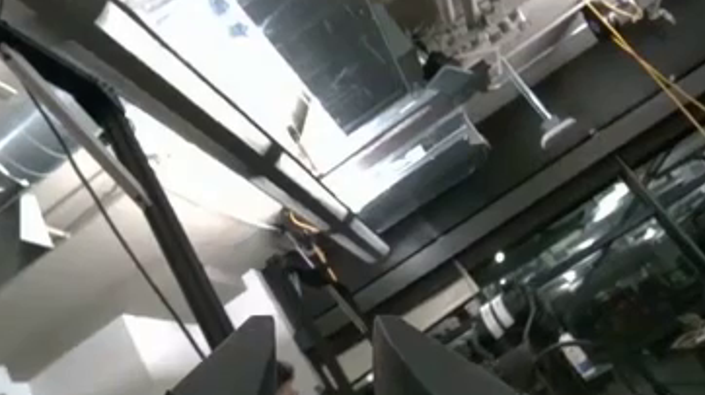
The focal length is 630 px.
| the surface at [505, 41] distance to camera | 384.8 centimetres |
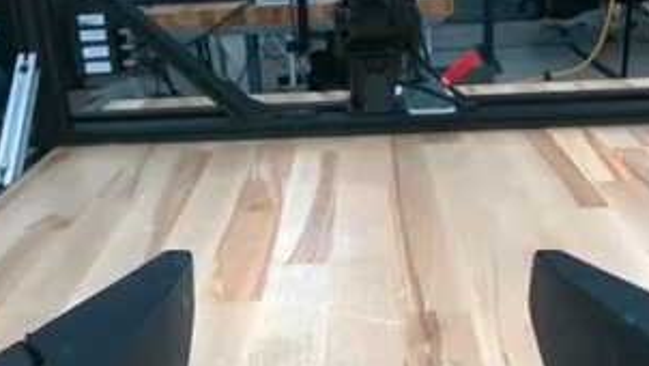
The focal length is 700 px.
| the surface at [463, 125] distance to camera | 75.8 centimetres |
